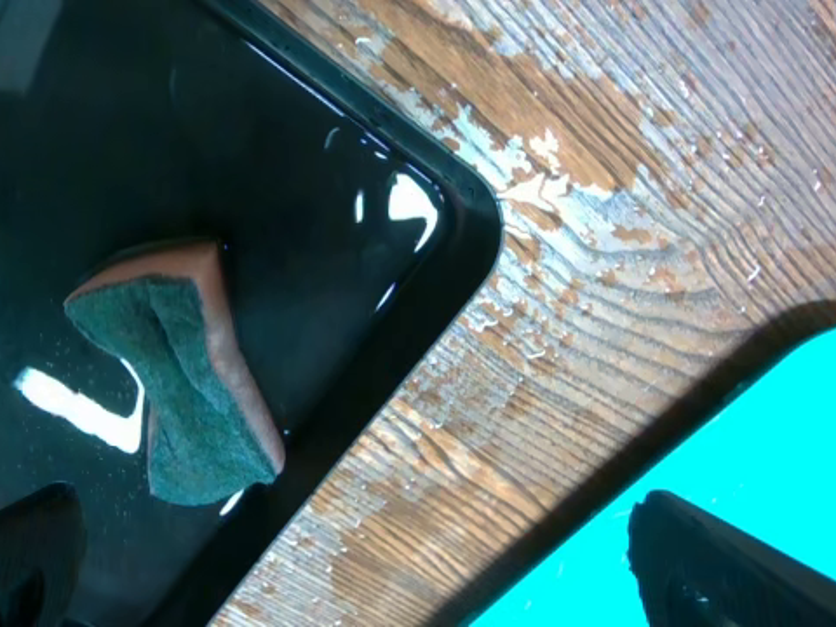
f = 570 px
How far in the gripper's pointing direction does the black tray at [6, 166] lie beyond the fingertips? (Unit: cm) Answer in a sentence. The forward offset of the black tray from the gripper's fingertips along the gripper's pointing direction is 12.2 centimeters.
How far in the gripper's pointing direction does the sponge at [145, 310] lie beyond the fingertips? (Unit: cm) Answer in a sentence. The forward offset of the sponge from the gripper's fingertips along the gripper's pointing direction is 9.3 centimeters.
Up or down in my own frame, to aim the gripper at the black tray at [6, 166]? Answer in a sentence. To aim directly at the black tray at [6, 166], the end effector must shift, in its own frame, up.
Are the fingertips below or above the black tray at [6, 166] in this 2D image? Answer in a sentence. The fingertips appear below the black tray at [6, 166] in the 2D image.
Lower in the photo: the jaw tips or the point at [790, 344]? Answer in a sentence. The jaw tips are lower in the photo.
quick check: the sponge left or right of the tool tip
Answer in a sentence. Compared with the jaws, the sponge is off to the left.
